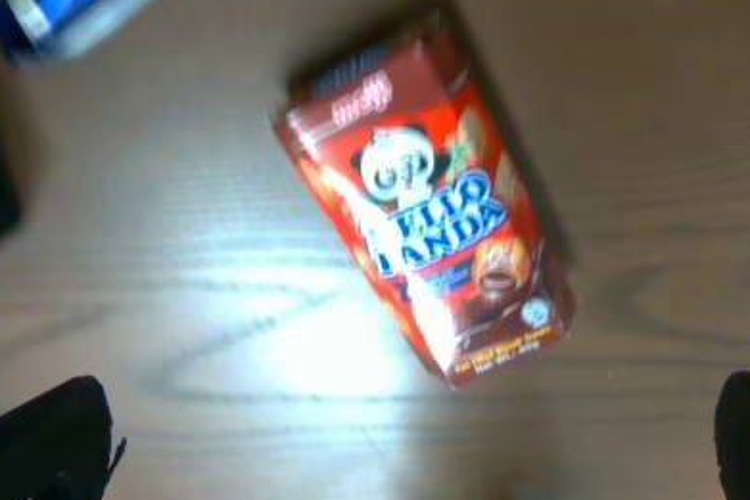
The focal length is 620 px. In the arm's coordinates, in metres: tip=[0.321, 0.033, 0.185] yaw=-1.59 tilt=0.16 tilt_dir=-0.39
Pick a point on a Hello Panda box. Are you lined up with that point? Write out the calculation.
Hello Panda box: at (390, 135)
Where the gripper would land: (382, 174)
Error right in the image ≈ 0.004 m
Error up in the image ≈ 0.016 m
Image right, in the arm's axes = (cos(yaw), sin(yaw)) = (cos(-1.59), sin(-1.59)) = (-0.019, -1.000)
Image up, in the arm's axes = (-sin(yaw), cos(yaw)) = (1.000, -0.019)
Move = error right × image right + error up × image up = 0.004 × (-0.019, -1.000) + 0.016 × (1.000, -0.019) = (0.016, -0.004) m
Goal = tip + move = (0.321, 0.033) + (0.016, -0.004) = (0.337, 0.029) m
Distance to move = √(0.016² + (-0.004)²) = 0.016 m
Lined up (within 0.02 m)? 0.016 < 0.02, so yes
